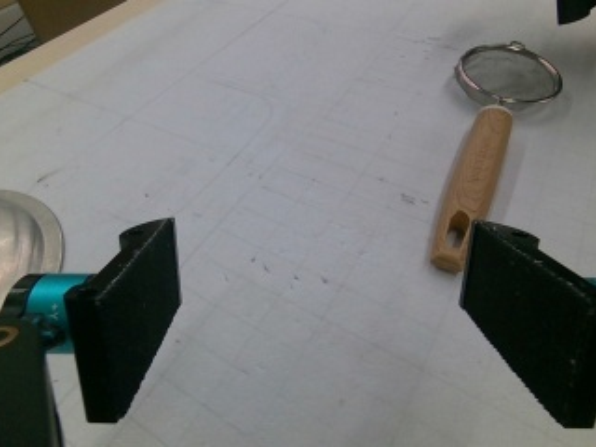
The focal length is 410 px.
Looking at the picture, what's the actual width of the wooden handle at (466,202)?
I'd put it at 0.9 in.
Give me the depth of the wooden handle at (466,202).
Estimated at 8.3 in.
